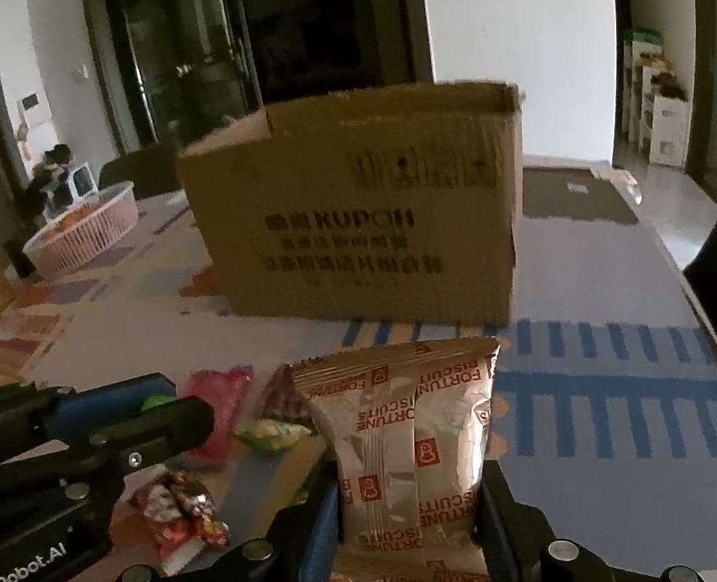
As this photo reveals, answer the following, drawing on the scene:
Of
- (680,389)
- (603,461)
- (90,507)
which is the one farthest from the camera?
(680,389)

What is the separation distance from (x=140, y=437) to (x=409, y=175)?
0.622ft

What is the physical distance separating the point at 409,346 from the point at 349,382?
2.1 centimetres

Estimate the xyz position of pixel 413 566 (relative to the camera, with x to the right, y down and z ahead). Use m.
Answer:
(0.013, 0.074, 0.094)

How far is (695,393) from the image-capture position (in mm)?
195

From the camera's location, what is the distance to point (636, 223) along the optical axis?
389mm

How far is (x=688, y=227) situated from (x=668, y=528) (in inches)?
95.49

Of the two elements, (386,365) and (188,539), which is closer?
(386,365)

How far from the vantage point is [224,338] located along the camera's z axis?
1.105 feet

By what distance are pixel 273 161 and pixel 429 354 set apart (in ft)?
0.61

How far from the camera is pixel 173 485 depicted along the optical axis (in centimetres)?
19.9

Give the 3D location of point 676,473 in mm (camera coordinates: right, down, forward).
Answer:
(169, 91, 158)

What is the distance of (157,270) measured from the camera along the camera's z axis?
50.1 cm

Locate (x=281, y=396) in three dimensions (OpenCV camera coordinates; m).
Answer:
(-0.050, 0.066, 0.258)

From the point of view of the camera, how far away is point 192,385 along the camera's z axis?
273 mm

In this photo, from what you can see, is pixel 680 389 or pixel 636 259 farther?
pixel 636 259

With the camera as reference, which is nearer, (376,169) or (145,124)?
(376,169)

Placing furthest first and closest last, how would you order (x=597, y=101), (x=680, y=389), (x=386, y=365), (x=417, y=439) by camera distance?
(x=597, y=101) → (x=680, y=389) → (x=386, y=365) → (x=417, y=439)

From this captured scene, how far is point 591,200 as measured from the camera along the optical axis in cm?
45.1

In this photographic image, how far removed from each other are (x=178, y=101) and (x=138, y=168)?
3.364 ft

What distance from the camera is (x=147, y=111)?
5.805ft

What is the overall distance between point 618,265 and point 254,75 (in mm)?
1655

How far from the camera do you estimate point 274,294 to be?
1.077 ft
